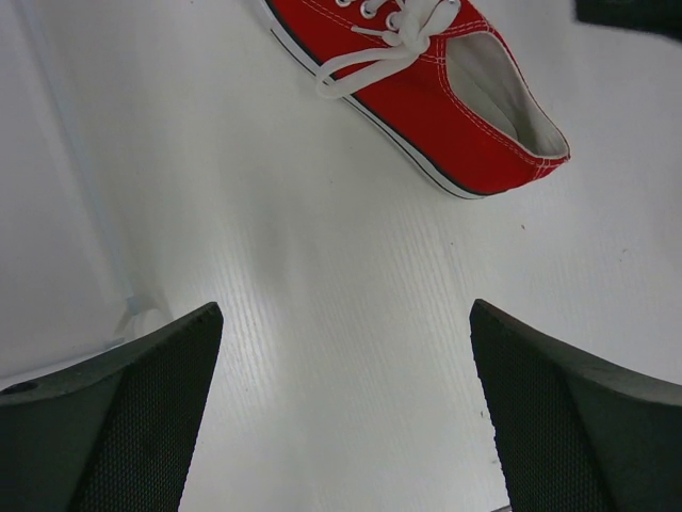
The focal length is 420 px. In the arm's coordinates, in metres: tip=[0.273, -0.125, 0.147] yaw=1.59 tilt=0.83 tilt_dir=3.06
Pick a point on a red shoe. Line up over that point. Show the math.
Red shoe: pixel (424, 66)
Where the gripper would land: (322, 274)
Offset right in the image ≈ 0.054 m
Offset up in the image ≈ 0.119 m
Image right, in the arm's axes = (cos(yaw), sin(yaw)) = (cos(1.59), sin(1.59)) = (-0.019, 1.000)
Image up, in the arm's axes = (-sin(yaw), cos(yaw)) = (-1.000, -0.019)
Move = offset right × image right + offset up × image up = 0.054 × (-0.019, 1.000) + 0.119 × (-1.000, -0.019) = (-0.120, 0.052) m
Goal = tip + move = (0.273, -0.125) + (-0.120, 0.052) = (0.153, -0.073) m
Distance to move = √((-0.120)² + 0.052²) = 0.131 m
Lined up to begin with (within 0.02 m)? 0.131 ≥ 0.02, so no
